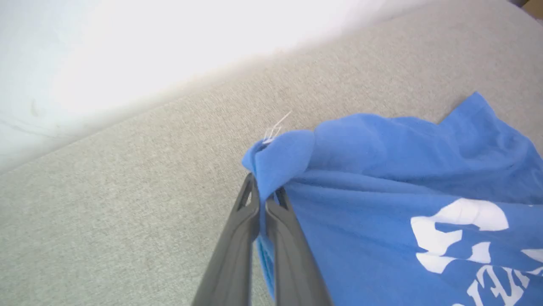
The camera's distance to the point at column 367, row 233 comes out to 0.171 m.
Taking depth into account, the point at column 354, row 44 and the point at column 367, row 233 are 0.273 m apart.
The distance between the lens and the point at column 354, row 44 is 0.316 m.
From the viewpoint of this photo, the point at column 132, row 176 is 0.209 m away.
